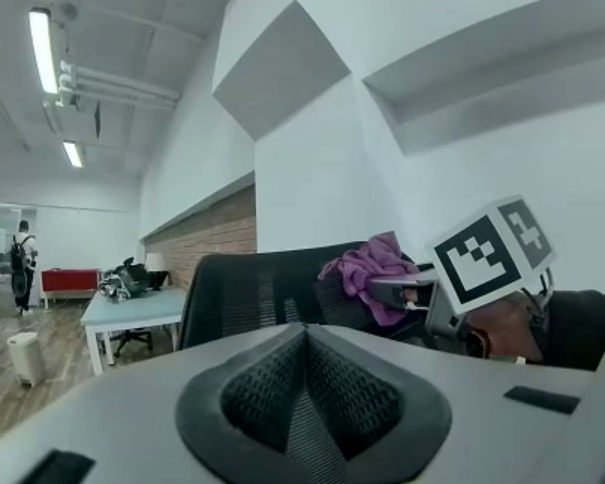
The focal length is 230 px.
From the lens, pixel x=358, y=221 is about 0.426 meters away.
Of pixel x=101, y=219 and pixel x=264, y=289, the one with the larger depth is pixel x=101, y=219.
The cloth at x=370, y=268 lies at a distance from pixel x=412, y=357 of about 0.216 meters.
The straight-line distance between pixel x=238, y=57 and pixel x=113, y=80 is 2.304 meters.
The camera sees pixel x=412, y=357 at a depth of 0.078 meters.
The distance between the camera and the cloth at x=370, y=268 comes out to 0.288 meters.
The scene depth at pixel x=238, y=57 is 0.469 meters.
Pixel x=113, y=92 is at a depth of 1.684 meters.
